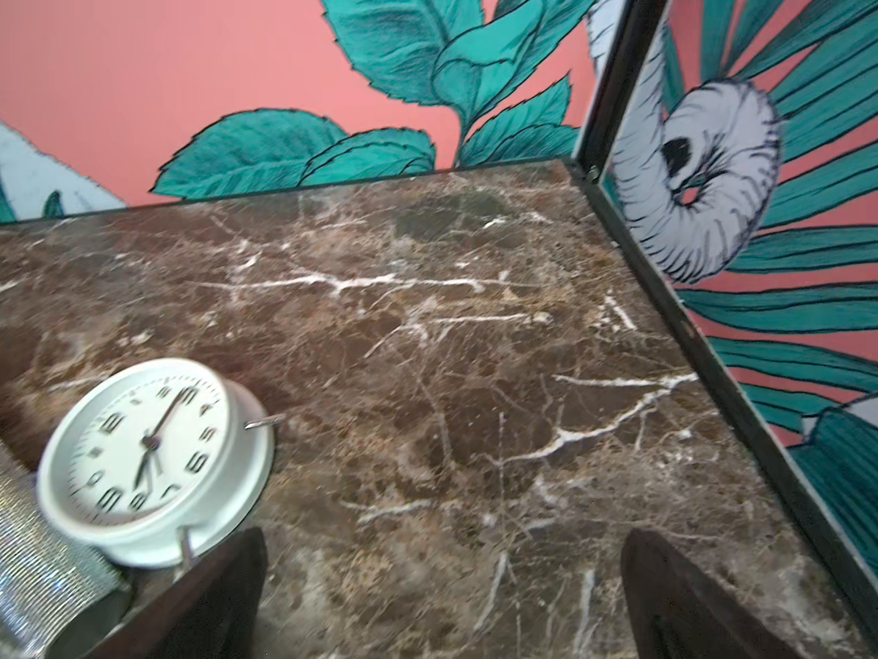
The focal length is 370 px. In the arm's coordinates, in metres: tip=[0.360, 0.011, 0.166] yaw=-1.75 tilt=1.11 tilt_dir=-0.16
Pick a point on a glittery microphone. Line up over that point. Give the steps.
Glittery microphone: pixel (55, 591)
Spot straight below the gripper: (442, 599)
Gap right in the picture ≈ -0.199 m
Gap up in the picture ≈ 0.001 m
Picture right, in the arm's axes = (cos(yaw), sin(yaw)) = (cos(-1.75), sin(-1.75)) = (-0.178, -0.984)
Picture up, in the arm's axes = (-sin(yaw), cos(yaw)) = (0.984, -0.178)
Move = gap right × picture right + gap up × picture up = -0.199 × (-0.178, -0.984) + 0.001 × (0.984, -0.178) = (0.036, 0.196) m
Goal = tip + move = (0.360, 0.011) + (0.036, 0.196) = (0.396, 0.207) m
Distance to move = √(0.036² + 0.196²) = 0.199 m
Lined up already (within 0.02 m)? 0.199 ≥ 0.02, so no
